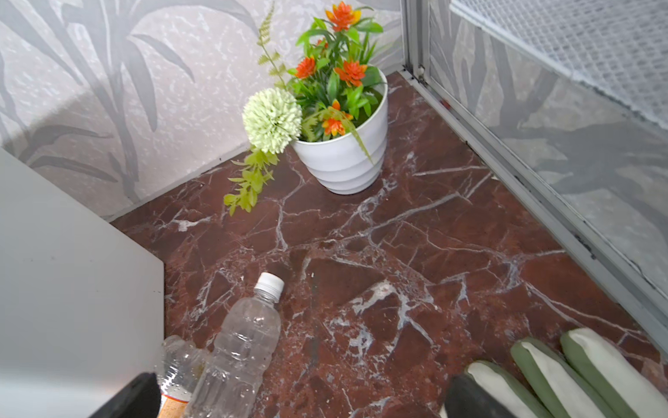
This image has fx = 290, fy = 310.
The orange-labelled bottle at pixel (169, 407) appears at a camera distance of 0.272 m.
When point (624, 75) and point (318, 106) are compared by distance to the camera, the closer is point (624, 75).
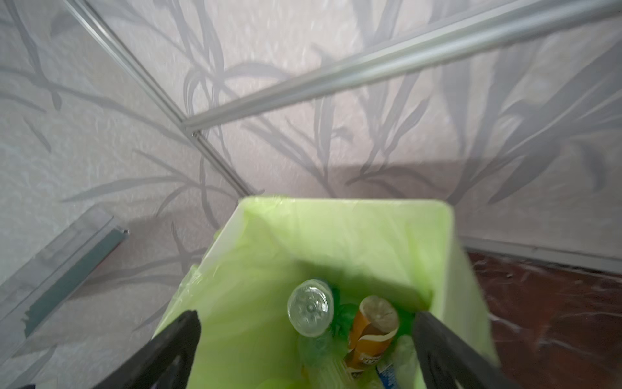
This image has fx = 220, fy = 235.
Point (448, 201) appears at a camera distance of 0.436 m.
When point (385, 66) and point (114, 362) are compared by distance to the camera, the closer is point (385, 66).
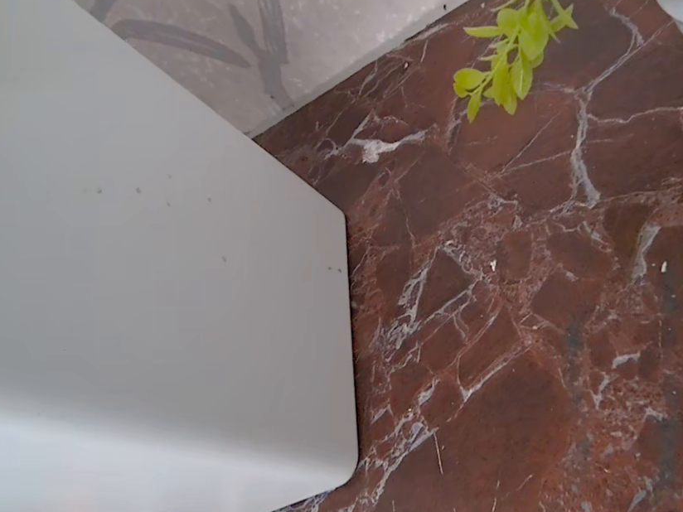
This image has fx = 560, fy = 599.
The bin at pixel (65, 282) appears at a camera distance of 0.251 m.
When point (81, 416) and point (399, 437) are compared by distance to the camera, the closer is point (81, 416).
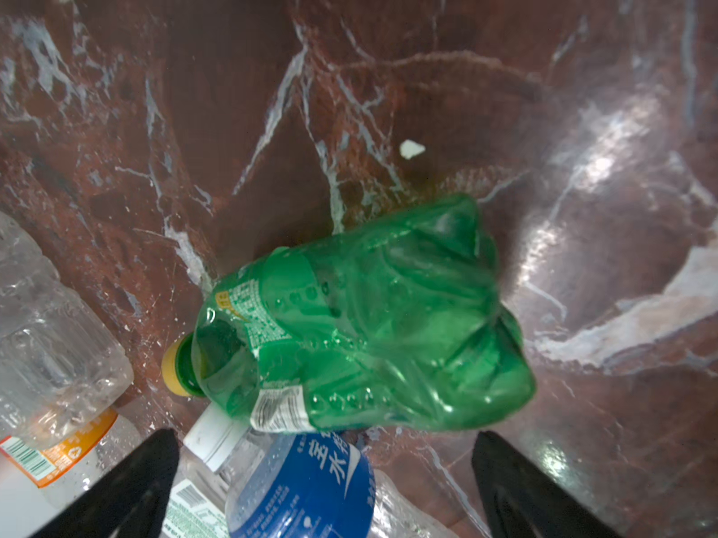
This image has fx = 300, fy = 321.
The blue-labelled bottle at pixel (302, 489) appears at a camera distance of 0.130 m.
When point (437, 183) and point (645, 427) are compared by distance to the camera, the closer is point (437, 183).
